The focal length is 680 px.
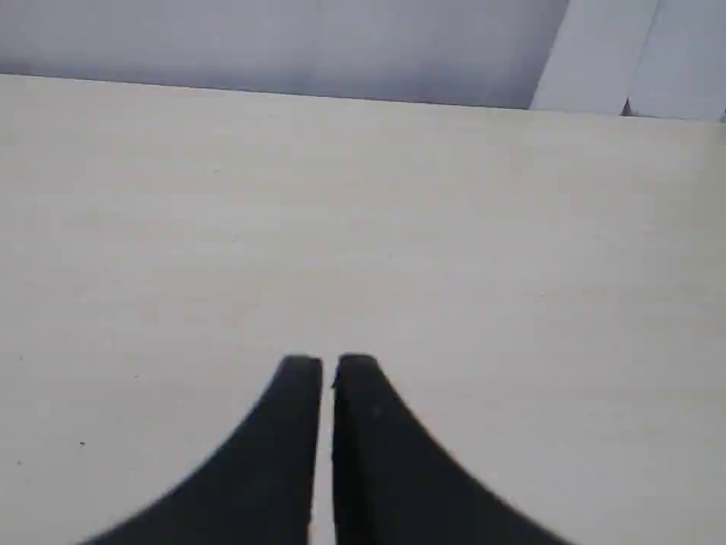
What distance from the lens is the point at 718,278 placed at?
503 millimetres

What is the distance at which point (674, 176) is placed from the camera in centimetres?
64.1

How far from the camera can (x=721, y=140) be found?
28.74 inches

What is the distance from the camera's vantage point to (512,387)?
379 mm

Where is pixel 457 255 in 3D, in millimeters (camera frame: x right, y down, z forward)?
(66, -12, 481)

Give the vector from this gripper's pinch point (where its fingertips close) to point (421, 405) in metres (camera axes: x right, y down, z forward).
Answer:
(0.036, 0.045, 0.236)

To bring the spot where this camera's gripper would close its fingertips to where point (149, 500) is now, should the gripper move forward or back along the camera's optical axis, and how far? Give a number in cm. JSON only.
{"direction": "forward", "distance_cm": 16.8}

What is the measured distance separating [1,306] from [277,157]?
26.4cm

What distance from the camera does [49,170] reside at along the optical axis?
0.500 metres

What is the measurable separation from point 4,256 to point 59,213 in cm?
5.9

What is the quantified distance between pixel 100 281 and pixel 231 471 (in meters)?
0.357

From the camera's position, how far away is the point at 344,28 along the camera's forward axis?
68.9cm

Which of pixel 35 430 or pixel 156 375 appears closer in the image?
pixel 35 430

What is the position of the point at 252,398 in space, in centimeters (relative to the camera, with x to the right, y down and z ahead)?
(-5.7, 6.4, 34.4)

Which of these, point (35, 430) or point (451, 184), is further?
point (451, 184)

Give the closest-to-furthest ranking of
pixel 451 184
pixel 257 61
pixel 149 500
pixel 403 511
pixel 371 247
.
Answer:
pixel 403 511 < pixel 149 500 < pixel 371 247 < pixel 451 184 < pixel 257 61

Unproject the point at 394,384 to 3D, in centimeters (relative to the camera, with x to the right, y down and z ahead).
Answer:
(1.7, 6.0, 36.8)

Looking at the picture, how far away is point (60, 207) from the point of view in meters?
0.462

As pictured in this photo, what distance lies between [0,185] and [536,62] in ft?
1.793

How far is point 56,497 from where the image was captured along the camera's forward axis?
0.283 metres

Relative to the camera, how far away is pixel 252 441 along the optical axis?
3.31 inches

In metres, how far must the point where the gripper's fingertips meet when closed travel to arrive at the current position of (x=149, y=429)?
0.226

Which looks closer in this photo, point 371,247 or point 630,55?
point 371,247

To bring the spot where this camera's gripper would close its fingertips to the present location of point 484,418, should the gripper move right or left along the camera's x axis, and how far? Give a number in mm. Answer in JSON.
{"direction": "right", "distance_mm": 68}

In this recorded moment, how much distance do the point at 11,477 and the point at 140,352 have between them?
91 mm

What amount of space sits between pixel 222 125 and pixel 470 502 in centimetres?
57.5

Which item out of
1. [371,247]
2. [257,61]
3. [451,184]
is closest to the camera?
[371,247]
